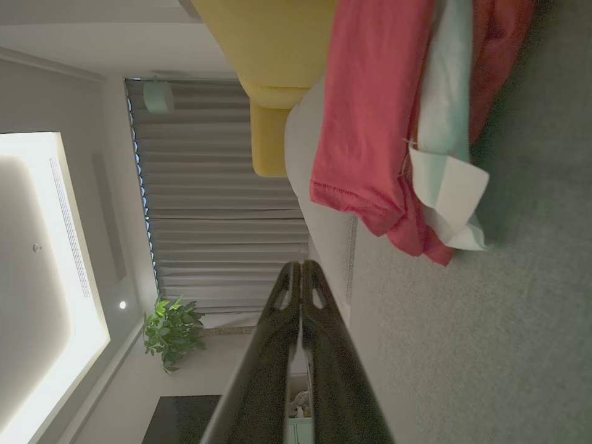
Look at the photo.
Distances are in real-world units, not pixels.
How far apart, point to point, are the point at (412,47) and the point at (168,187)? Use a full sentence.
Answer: In the real scene, the point at (412,47) and the point at (168,187) are separated by 3.893 meters, point to point.
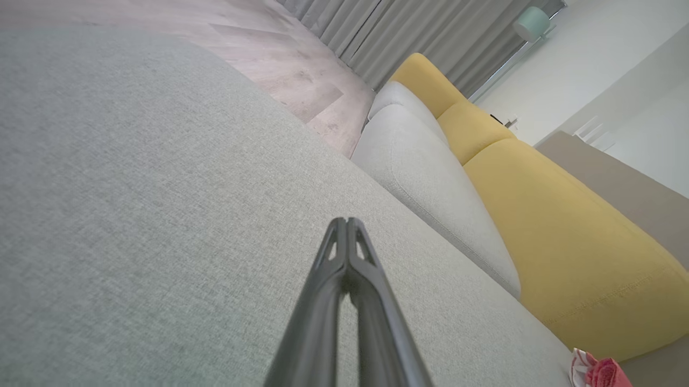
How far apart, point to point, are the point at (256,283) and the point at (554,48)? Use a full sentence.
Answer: In the real scene, the point at (256,283) and the point at (554,48) are separated by 3.274 meters, point to point.
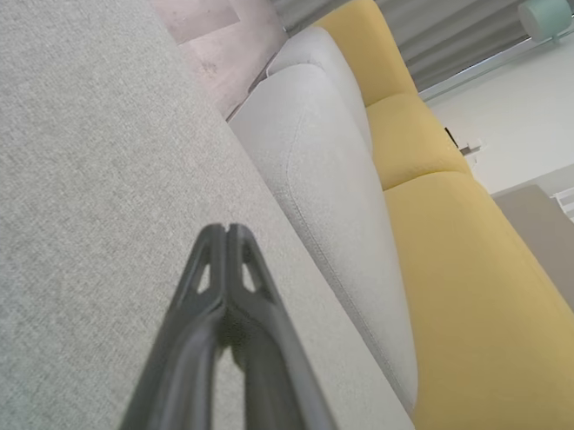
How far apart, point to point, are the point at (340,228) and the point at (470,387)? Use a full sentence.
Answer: In the real scene, the point at (340,228) and the point at (470,387) are separated by 0.442 meters, point to point.
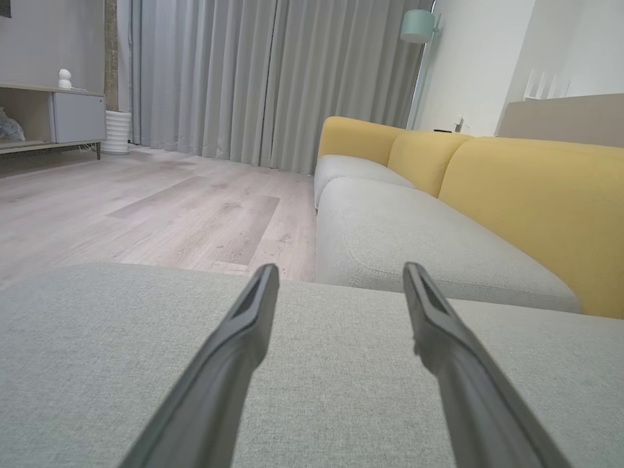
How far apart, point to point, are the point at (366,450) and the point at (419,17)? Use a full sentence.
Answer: In the real scene, the point at (366,450) and the point at (419,17) are separated by 3.330 meters, point to point.
